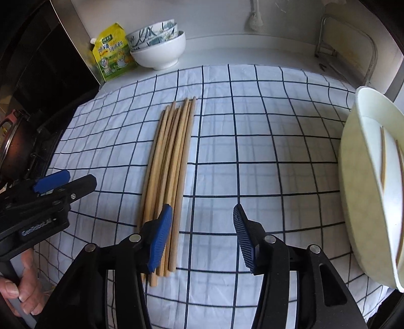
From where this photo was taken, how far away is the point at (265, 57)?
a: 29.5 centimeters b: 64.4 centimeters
a
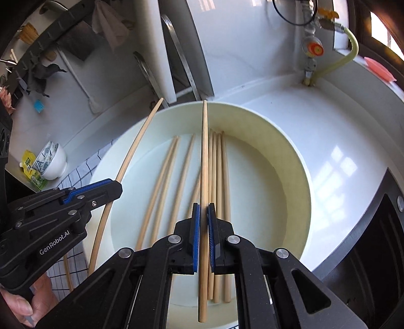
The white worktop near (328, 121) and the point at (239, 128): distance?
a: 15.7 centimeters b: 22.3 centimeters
b
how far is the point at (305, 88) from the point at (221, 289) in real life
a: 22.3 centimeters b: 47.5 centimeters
b
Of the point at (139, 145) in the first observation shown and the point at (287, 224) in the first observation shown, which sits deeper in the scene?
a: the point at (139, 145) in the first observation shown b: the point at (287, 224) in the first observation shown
a
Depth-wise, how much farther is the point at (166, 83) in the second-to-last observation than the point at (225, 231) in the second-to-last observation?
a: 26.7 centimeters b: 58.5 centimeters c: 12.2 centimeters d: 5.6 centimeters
c
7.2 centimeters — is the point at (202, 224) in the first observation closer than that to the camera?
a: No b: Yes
a
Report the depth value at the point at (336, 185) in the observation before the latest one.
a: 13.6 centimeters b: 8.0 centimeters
a
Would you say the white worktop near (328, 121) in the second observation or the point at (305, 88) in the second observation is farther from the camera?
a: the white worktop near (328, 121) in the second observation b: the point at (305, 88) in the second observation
b
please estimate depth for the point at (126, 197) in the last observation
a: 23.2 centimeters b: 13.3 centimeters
a
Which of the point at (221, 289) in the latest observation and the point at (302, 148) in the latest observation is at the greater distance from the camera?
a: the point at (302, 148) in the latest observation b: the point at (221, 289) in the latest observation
a
